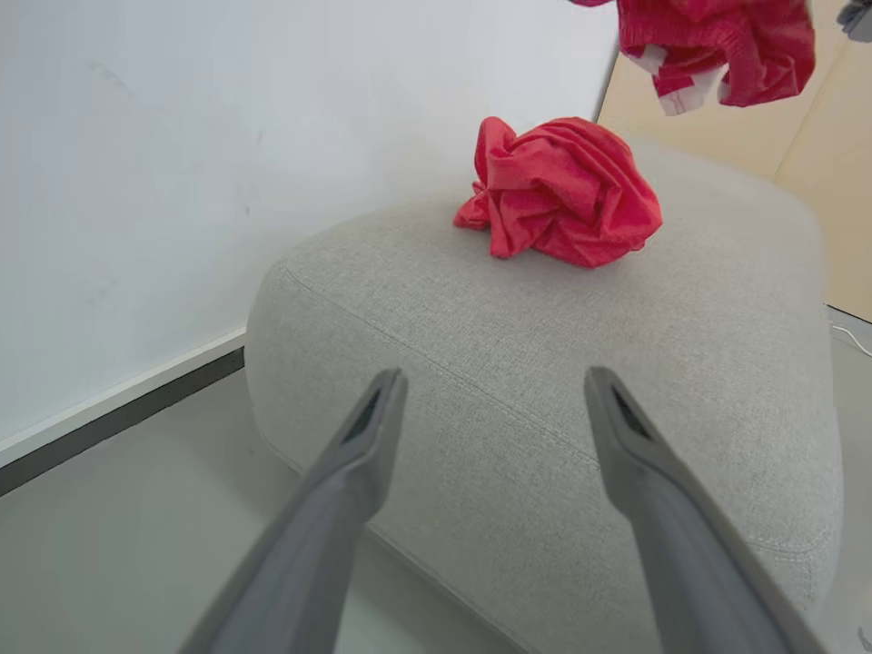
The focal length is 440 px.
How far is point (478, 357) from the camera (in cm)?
34.8
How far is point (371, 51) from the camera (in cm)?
65.7
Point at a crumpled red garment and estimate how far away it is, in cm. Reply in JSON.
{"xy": [561, 191], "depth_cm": 37.3}
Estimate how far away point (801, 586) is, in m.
0.28
